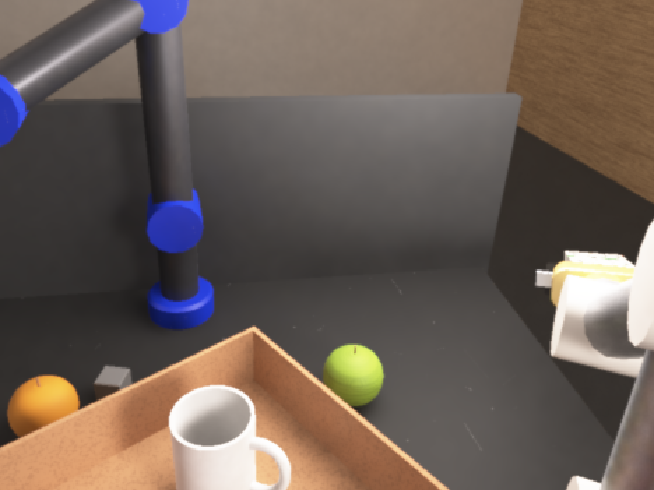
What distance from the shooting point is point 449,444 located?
649mm

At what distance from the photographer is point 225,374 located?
67.5 cm

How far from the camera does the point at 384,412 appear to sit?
0.683 m

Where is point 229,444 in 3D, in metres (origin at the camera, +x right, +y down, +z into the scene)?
(-0.080, 0.164, 0.506)

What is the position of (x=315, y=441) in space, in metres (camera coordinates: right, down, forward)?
(-0.012, 0.203, 0.639)

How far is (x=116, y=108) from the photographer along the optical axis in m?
0.724

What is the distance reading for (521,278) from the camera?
2317 mm

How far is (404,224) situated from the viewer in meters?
0.887

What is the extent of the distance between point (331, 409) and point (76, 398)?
10.34 inches

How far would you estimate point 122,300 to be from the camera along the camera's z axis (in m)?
0.835

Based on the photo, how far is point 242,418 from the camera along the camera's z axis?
1.861 feet

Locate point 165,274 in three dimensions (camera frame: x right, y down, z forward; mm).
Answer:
(-203, 37, 763)

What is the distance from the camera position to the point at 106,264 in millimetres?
830
